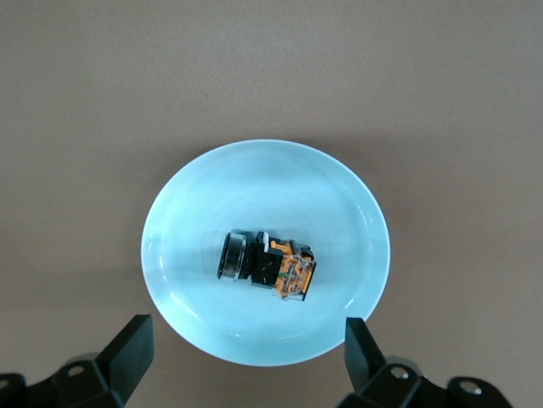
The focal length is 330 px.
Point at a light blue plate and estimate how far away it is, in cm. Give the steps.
Location: (195, 221)
Opposite edges: (141, 253), (389, 253)
Span in pixels = 389 - 141 = 248 px
Actual span ≈ 18.5 cm
Depth = focal length · actual span / span in pixels = 330 · 18.5 / 248 = 24.6 cm
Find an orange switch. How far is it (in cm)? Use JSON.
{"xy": [270, 265], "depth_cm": 23.3}
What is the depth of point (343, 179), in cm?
23.7
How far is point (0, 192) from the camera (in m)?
0.247
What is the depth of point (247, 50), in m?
0.222
